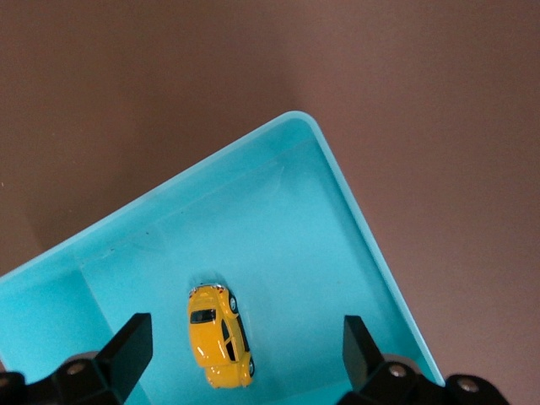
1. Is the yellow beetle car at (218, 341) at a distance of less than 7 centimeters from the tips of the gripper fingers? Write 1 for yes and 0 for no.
0
